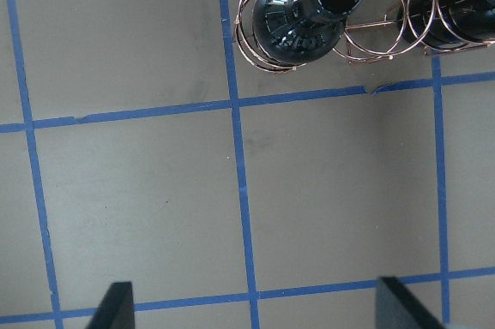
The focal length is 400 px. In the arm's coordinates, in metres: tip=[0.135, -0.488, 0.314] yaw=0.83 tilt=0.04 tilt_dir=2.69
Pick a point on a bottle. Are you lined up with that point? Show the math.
Bottle: at (307, 33)
Going straight down, the gripper lands at: (236, 176)
Gap right in the image ≈ 0.050 m
Gap up in the image ≈ 0.132 m
Image right, in the arm's axes = (cos(yaw), sin(yaw)) = (cos(0.83), sin(0.83)) = (0.675, 0.738)
Image up, in the arm's axes = (-sin(yaw), cos(yaw)) = (-0.738, 0.675)
Move = gap right * image right + gap up * image up = 0.050 * (0.675, 0.738) + 0.132 * (-0.738, 0.675) = (-0.064, 0.126) m
New position = tip + move = (0.135, -0.488) + (-0.064, 0.126) = (0.071, -0.362) m
Distance to move = sqrt((-0.064)^2 + 0.126^2) = 0.141 m
Lined up (within 0.02 m)? 0.141 >= 0.02, so no
